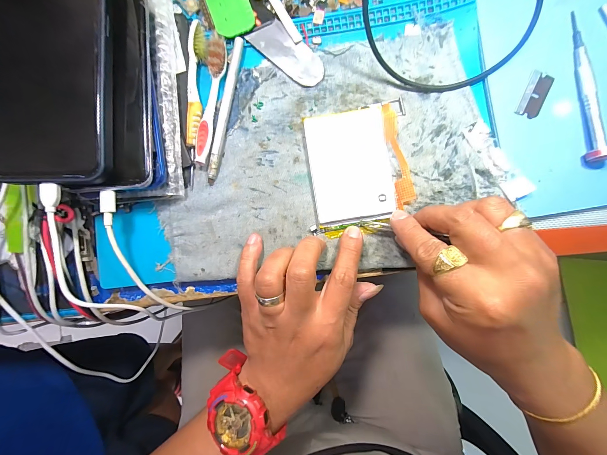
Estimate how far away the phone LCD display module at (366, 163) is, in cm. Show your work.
Edges: (346, 111), (369, 229)
True size parallel to the image plane ≈ 10.1 cm
Size in pixels = √((369 − 346)² + (229 − 111)²) = 120 px
Focal length ≈ 260 px
Distance = focal length × true size / size in pixels = 260 × 10.1 / 120 = 21.9 cm
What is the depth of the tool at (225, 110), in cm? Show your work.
Edges: (240, 36), (210, 184)
True size parallel to the image plane ≈ 13.0 cm
Size in pixels = √((240 − 210)² + (184 − 36)²) = 151 px
Distance = focal length × true size / size in pixels = 260 × 13.0 / 151 = 22.4 cm
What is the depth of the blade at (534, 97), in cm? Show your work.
Edges: (547, 74), (527, 118)
True size parallel to the image plane ≈ 4.0 cm
Size in pixels = √((547 − 527)² + (118 − 74)²) = 48 px
Distance = focal length × true size / size in pixels = 260 × 4.0 / 48 = 21.7 cm
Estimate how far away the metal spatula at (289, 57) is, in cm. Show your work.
Edges: (258, 28), (319, 82)
True size parallel to the image plane ≈ 7.1 cm
Size in pixels = √((319 − 258)² + (82 − 28)²) = 81 px
Distance = focal length × true size / size in pixels = 260 × 7.1 / 81 = 22.8 cm
